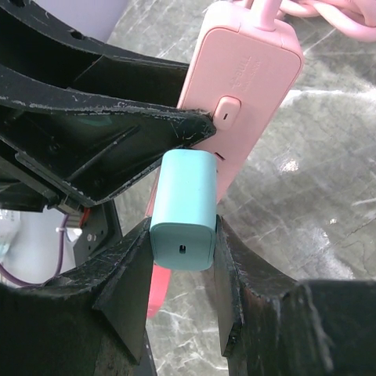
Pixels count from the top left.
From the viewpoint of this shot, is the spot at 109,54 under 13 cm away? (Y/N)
N
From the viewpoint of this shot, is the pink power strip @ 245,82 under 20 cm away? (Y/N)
Y
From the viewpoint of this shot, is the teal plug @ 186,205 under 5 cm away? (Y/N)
N
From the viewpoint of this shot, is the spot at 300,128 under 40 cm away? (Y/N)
Y
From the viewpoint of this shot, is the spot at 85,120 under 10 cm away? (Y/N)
N
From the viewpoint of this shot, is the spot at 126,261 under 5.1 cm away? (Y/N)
N
